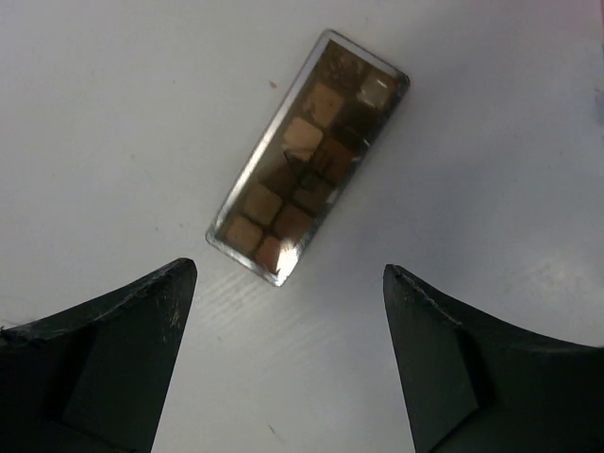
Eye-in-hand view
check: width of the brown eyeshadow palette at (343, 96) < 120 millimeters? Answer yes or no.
Yes.

